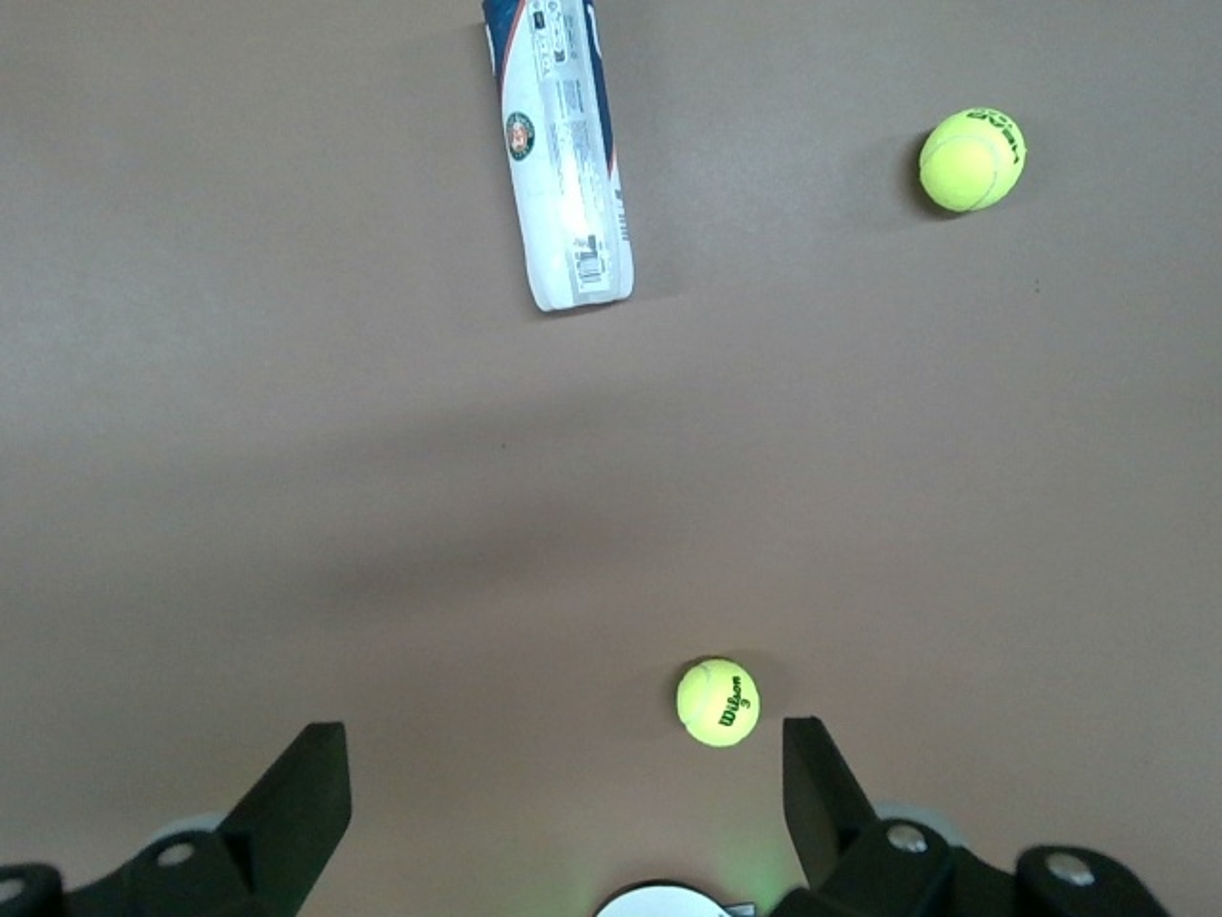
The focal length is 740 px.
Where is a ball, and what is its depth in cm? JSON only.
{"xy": [974, 153], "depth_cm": 48.8}
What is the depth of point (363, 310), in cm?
57.4
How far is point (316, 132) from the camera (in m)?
0.544
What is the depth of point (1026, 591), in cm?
61.8
